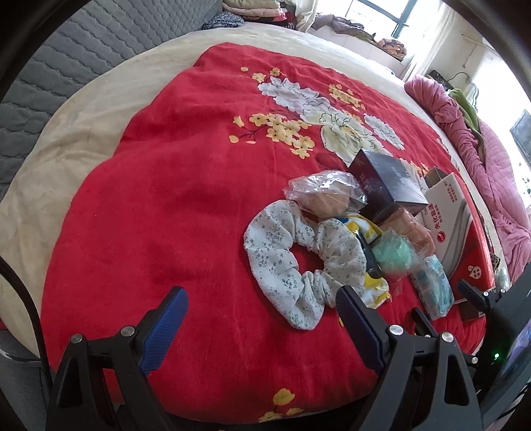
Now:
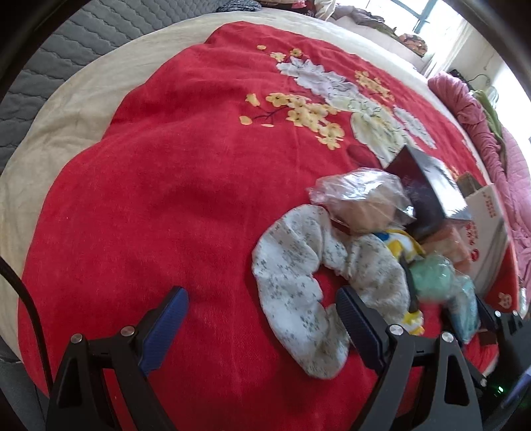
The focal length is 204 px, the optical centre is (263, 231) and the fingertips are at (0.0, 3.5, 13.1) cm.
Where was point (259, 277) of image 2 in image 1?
[249, 250]
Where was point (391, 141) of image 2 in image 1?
[357, 147]
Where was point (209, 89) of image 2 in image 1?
[204, 113]
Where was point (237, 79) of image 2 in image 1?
[225, 103]
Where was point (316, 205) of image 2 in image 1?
[289, 200]
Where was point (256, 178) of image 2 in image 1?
[244, 183]
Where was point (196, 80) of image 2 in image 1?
[192, 104]
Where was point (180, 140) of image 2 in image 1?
[185, 156]
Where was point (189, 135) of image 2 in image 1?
[191, 152]
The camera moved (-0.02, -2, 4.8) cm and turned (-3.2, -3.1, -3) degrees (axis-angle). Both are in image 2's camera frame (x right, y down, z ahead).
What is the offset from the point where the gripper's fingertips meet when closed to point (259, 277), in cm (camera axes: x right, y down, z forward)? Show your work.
Same point in image 1: (249, 250)
Lens distortion: small
With the camera's turn undone = (249, 250) rotated by (3.2, 3.1, 3) degrees = (259, 238)
Disparity in y = 238 − 277 = -39 px
Pixels from centre = 238 − 231 = 7 px
Depth = (focal length × move down − pixels from centre × move ahead) / disparity = (204 × (-2) − 7 × 4.8) / (-39) = (-408 − 33.6) / (-39) = -441.6 / (-39) = 11.3 cm
Right of the camera = (x − centre x) × depth / focal length = (259 − 263) × 11.3 / 204 = -0.2 cm
Down from the camera = (y − centre y) × depth / focal length = (277 − 231) × 11.3 / 204 = 2.5 cm
Offset = (right, down, depth) − fingertips = (-0.2, 2.5, 11.3) − (0.0, 3.5, 13.1) = (-0.2, -1.0, -1.8) cm
Between the fingers? maybe
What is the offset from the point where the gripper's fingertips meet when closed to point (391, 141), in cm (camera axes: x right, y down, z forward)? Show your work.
Same point in image 1: (357, 147)
Lens distortion: too large to triangulate
Depth ≈ 21.3 cm
Right of the camera ≈ 17.0 cm
Down from the camera ≈ -12.1 cm
Offset = (right, down, depth) − fingertips = (17.0, -12.1, 21.3) − (0.0, 3.5, 13.1) = (17.0, -15.6, 8.2) cm
Between the fingers? no
